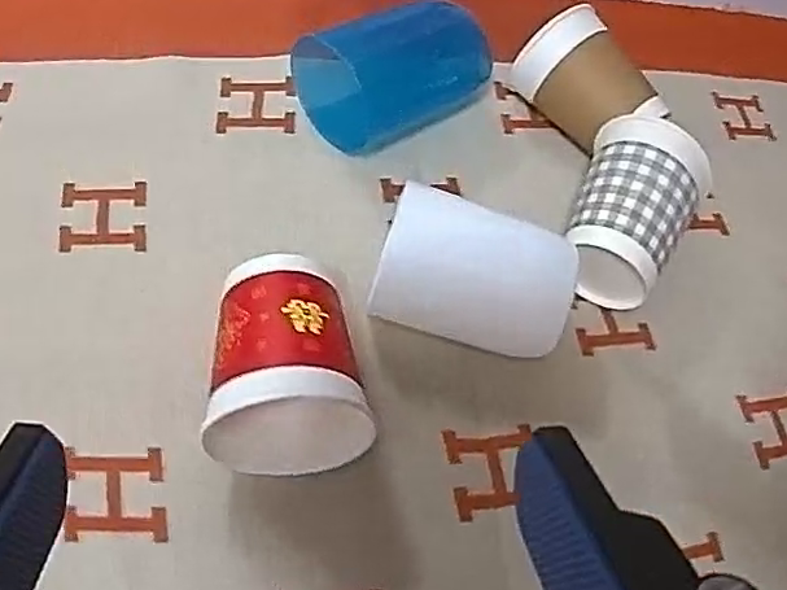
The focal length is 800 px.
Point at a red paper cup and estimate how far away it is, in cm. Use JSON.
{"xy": [284, 371], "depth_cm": 30.8}
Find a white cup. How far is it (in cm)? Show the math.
Location: (472, 276)
Opposite edges: (455, 342), (497, 212)
Size in the image = sqrt((497 - 455)**2 + (342 - 212)**2) = 137 px
True size ~ 6.5 cm
Depth = focal length * true size / size in the image = 800 * 6.5 / 137 = 38.0 cm
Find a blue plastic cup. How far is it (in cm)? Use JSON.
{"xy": [392, 73], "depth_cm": 43.0}
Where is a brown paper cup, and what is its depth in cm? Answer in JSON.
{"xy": [580, 82], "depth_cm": 44.6}
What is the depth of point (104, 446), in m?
0.35
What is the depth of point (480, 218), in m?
0.37
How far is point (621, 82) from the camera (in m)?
0.44
